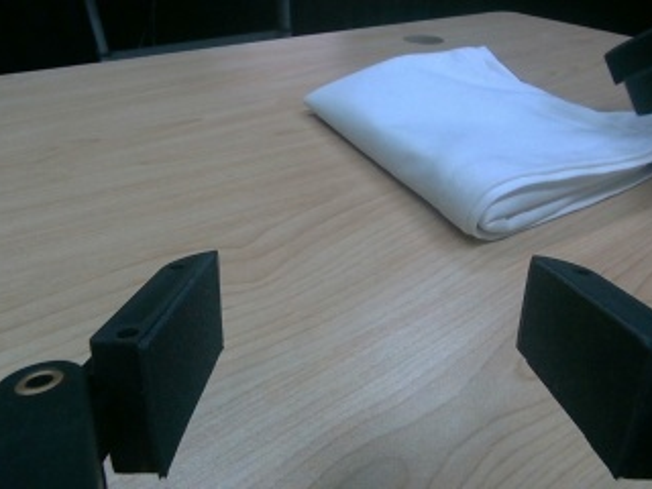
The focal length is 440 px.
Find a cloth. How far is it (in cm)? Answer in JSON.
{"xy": [496, 131], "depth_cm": 25.2}
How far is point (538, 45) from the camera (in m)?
0.52
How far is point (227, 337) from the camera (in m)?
0.17
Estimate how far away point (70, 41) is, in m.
1.49
